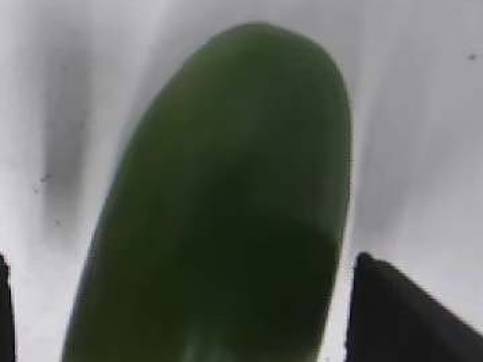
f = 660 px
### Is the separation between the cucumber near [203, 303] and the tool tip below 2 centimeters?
Yes.

